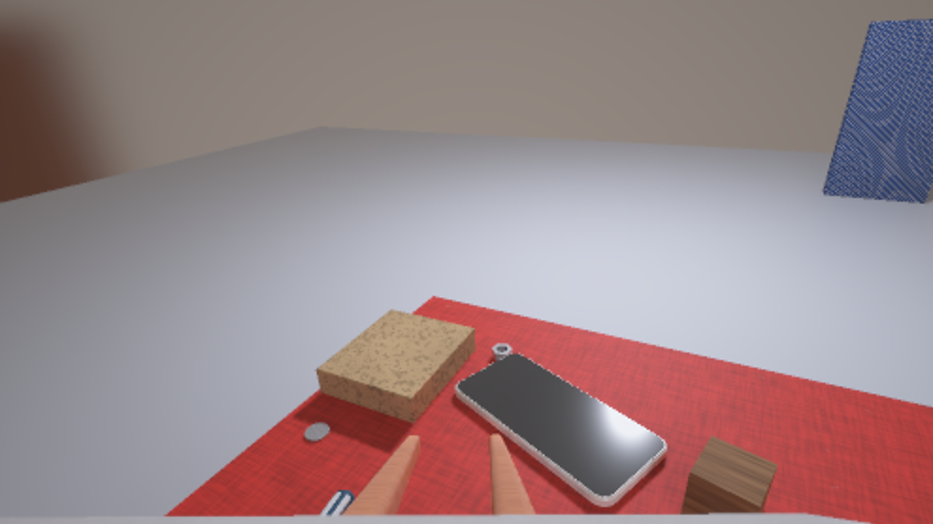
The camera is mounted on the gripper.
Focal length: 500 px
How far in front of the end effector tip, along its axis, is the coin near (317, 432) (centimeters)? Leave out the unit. 20.8
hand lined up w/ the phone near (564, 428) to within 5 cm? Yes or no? No.
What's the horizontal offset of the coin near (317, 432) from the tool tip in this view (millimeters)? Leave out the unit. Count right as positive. -114
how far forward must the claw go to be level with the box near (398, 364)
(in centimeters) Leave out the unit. 24.2
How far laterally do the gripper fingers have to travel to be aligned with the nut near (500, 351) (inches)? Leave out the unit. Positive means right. 1.0
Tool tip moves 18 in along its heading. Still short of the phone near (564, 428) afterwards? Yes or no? No.
